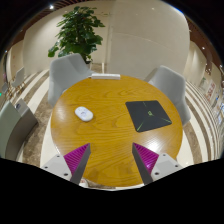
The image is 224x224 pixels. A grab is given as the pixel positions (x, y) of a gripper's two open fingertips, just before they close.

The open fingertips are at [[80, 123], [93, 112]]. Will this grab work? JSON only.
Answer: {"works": true}

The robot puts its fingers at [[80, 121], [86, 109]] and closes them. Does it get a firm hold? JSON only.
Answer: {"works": true}

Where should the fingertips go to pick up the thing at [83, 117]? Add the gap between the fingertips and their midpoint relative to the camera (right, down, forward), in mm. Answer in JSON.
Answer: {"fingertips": [[77, 119], [93, 114]], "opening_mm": 82, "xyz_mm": [-125, 24, 402]}

